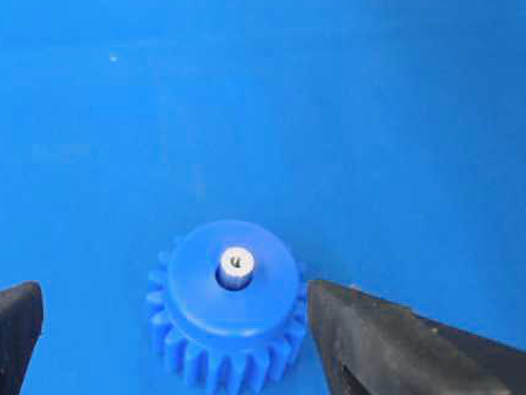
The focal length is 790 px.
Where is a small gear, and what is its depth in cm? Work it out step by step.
Pixel: (226, 299)
Edge pixels: (226, 221), (226, 387)
Apparent span = 387 - 221 = 166 px
Physical span ≈ 6.5 cm
Depth = focal length · physical span / apparent span = 790 · 6.5 / 166 = 30.9 cm
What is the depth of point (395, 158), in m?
0.375
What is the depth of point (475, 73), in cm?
40.2
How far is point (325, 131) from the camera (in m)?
0.381
